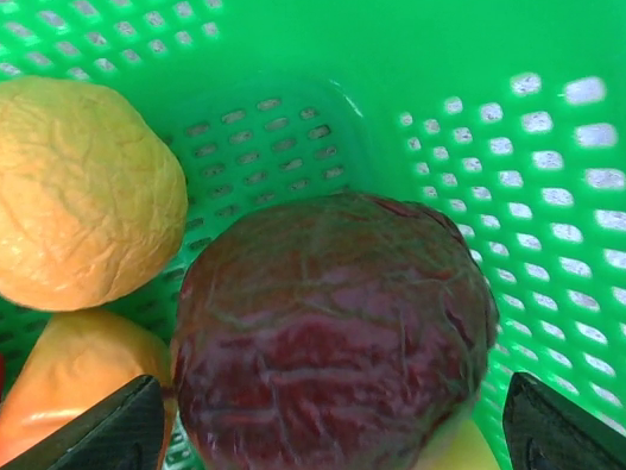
How far away does the basket at (474, 63) sit from the point where this was shot (m)?
0.090 m
Is it the case that the spot at (54, 340) is closer to the camera than the spot at (240, 292)? Reply YES or NO.
NO
Tell me which of the spot at (339, 177) and the spot at (95, 54) sits nearer to the lens.
the spot at (95, 54)
If you measured straight from the spot at (165, 7) to the spot at (95, 54) with a ruler, what would you get (m)?
0.022 m
